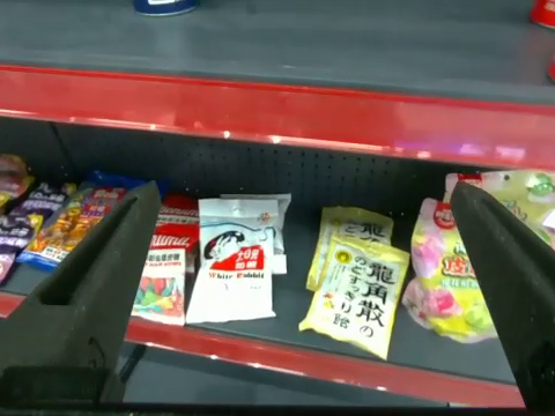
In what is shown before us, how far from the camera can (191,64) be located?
0.270 meters

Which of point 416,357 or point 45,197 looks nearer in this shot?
point 416,357

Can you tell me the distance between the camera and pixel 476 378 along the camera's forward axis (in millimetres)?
544

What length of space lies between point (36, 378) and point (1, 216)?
867 mm

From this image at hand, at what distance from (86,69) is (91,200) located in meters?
0.522

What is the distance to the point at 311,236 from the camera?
719mm

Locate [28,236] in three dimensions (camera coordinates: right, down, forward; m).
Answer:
(-0.467, 0.053, 0.712)

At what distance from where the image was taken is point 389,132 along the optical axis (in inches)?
9.72

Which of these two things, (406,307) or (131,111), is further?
(406,307)

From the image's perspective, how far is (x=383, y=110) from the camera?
0.797 feet

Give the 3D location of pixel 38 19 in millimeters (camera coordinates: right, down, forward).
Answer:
(-232, -184, 369)

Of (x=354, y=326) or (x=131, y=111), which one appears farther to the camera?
(x=354, y=326)

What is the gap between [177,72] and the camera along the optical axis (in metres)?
0.261

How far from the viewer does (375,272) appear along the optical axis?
0.629 meters

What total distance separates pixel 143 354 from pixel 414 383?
0.681 meters

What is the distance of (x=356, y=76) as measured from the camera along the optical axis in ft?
0.838

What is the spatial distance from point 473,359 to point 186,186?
592 mm

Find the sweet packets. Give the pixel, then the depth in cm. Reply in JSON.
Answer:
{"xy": [235, 272], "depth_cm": 61.4}
